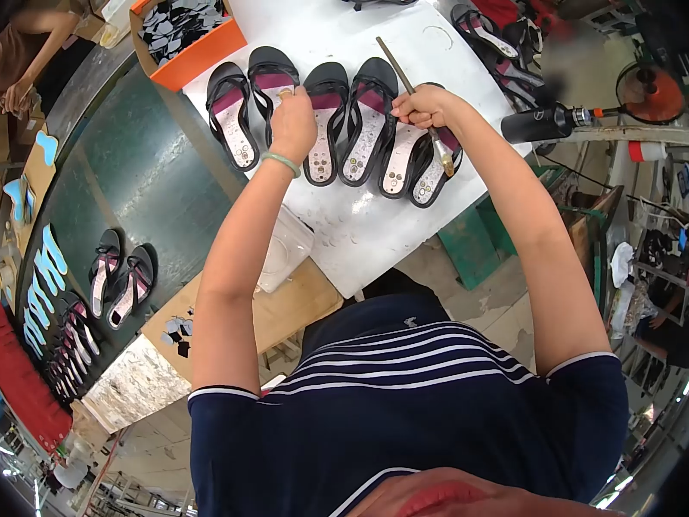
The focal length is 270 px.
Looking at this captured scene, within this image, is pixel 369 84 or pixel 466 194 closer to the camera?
pixel 369 84

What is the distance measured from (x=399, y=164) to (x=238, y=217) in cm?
29.6

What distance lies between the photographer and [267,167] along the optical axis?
0.312 metres

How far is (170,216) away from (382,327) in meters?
0.517

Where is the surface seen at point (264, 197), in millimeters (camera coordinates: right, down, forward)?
(-96, -74, 302)

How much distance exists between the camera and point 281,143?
32.4 centimetres

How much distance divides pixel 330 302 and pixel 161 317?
0.435 m

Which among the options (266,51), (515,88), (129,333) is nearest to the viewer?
(266,51)

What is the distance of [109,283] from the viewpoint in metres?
0.492

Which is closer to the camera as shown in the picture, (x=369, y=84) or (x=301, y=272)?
(x=369, y=84)

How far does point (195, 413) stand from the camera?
191 mm

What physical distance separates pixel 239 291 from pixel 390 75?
453mm

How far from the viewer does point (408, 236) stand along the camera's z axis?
21.20 inches

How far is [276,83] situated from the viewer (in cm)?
41.8

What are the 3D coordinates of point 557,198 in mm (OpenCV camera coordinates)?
(879, -231, 799)

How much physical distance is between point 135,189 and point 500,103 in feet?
3.007

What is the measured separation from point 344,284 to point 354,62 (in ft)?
1.523

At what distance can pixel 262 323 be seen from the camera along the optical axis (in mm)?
566

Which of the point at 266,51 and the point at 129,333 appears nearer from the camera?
the point at 266,51

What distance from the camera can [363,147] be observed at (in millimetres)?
428

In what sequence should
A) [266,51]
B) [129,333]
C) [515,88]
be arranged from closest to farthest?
[266,51] → [515,88] → [129,333]

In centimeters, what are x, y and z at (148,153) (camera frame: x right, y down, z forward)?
(-47.1, -24.7, 46.7)

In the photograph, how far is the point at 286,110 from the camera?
1.081 feet
